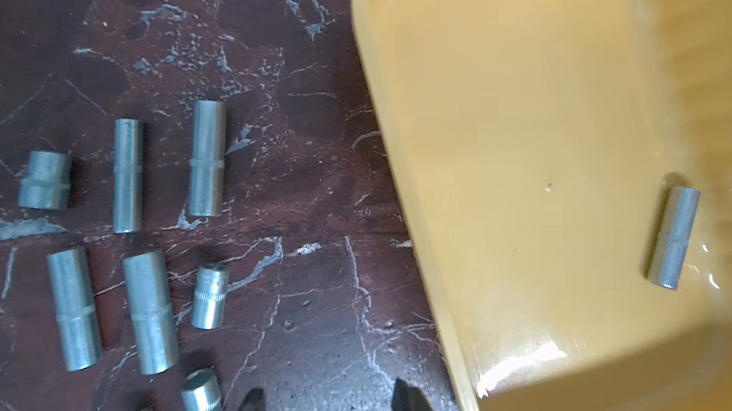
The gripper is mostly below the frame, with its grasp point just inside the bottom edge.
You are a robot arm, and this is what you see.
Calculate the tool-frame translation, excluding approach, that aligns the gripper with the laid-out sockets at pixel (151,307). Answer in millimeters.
77 mm left, 48 mm down.

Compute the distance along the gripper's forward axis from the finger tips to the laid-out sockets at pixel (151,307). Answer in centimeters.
About 7.7 cm.

